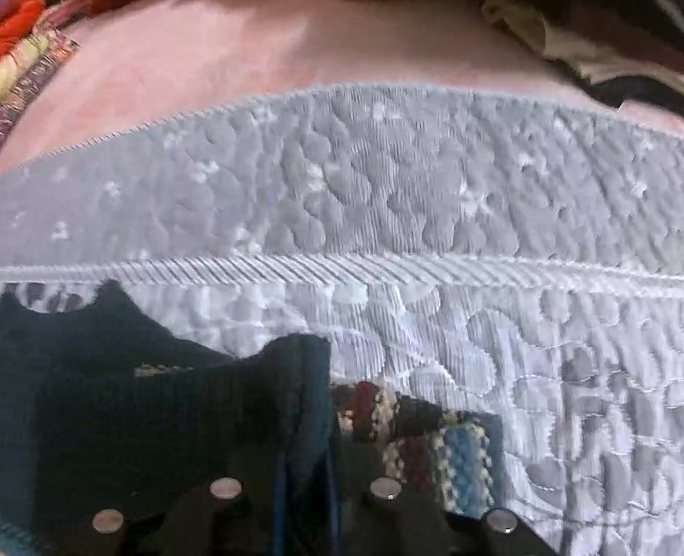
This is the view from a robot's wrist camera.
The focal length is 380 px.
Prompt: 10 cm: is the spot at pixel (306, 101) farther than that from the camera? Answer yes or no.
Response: Yes.

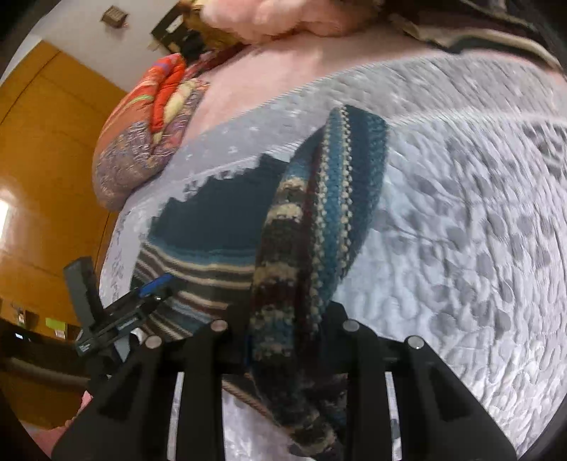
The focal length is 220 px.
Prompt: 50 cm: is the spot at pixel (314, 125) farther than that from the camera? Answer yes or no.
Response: No.

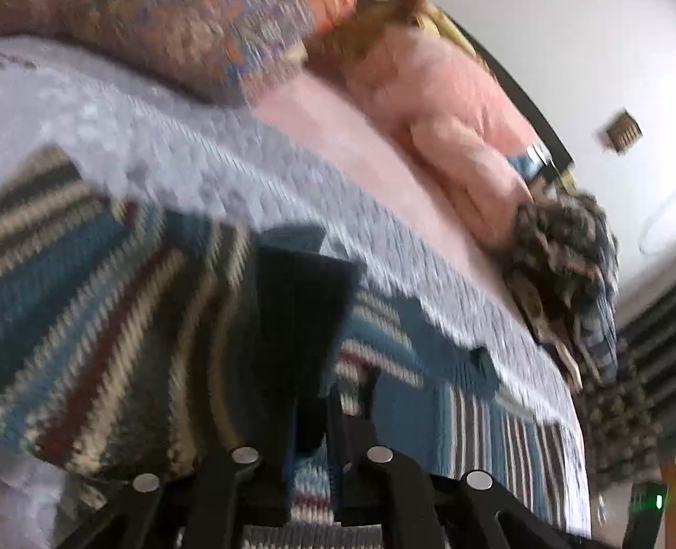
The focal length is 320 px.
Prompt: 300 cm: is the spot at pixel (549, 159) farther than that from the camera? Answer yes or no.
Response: No.

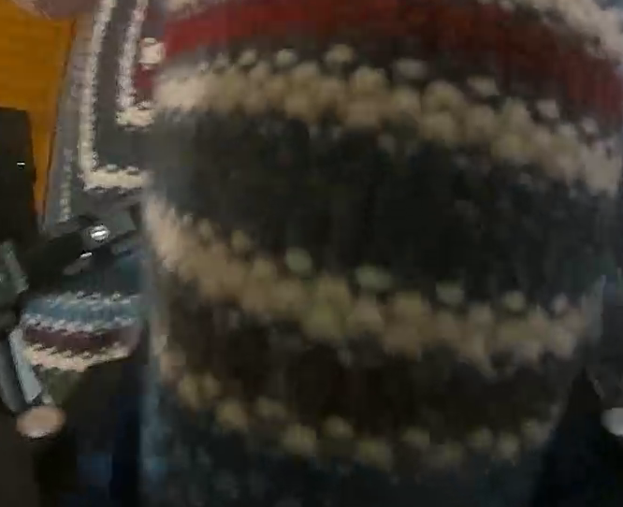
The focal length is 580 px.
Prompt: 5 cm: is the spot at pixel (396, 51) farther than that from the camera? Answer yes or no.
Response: Yes.

